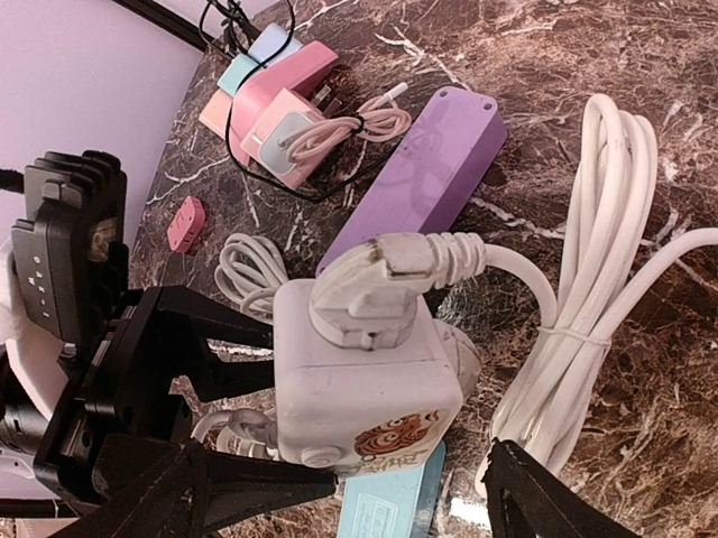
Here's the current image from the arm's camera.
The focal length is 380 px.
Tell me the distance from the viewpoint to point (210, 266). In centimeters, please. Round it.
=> about 42 cm
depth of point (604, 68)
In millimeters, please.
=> about 194 mm
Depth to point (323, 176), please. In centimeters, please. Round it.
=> about 33 cm
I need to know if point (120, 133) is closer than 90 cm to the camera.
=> yes
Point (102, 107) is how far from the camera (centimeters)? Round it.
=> about 55 cm
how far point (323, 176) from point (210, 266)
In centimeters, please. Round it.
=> about 18 cm
